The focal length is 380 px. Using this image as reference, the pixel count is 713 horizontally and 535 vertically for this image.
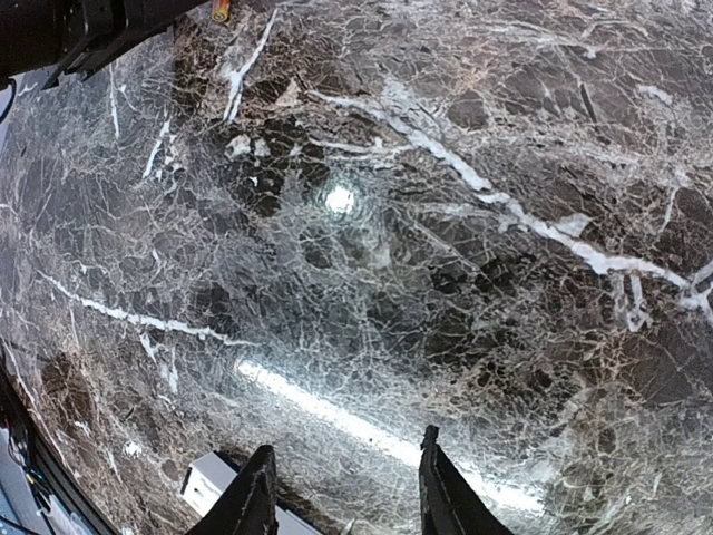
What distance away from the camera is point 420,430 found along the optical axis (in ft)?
0.469

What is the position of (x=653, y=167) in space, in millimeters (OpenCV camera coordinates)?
(115, -38, 108)

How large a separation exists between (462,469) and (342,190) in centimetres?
12.6

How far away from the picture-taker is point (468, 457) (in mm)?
135

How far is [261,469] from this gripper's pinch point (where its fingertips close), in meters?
0.026

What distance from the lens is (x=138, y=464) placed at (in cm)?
21.8

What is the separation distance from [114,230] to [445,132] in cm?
21.5

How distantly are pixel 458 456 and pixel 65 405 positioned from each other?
0.327 metres

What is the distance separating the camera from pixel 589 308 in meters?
0.119

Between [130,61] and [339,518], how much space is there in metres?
0.329

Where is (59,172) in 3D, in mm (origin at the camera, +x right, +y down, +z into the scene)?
(-258, -86, 270)

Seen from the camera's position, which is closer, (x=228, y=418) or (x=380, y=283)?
(x=380, y=283)

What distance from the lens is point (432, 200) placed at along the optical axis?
0.469 ft

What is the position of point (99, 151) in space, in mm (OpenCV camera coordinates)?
(-187, -89, 239)

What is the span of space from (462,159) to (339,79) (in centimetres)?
6.9

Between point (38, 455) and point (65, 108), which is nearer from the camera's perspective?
point (65, 108)

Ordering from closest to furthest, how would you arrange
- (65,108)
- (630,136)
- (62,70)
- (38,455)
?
1. (630,136)
2. (62,70)
3. (65,108)
4. (38,455)

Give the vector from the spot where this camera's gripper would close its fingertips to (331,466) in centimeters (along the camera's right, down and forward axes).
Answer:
(-0.7, 3.8, 6.5)

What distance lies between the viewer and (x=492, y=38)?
132 mm

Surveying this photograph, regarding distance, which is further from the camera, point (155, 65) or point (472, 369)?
point (155, 65)

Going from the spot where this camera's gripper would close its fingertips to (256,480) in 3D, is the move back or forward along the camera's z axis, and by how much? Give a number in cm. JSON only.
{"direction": "back", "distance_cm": 2.0}

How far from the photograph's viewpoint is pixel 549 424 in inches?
4.83

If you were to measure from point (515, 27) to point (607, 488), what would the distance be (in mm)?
193

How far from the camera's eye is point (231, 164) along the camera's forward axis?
0.600ft

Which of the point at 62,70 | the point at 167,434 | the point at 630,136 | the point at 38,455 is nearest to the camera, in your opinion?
the point at 630,136

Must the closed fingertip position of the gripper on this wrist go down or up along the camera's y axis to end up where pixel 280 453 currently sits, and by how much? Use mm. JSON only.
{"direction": "down", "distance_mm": 38}

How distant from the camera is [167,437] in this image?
203 millimetres
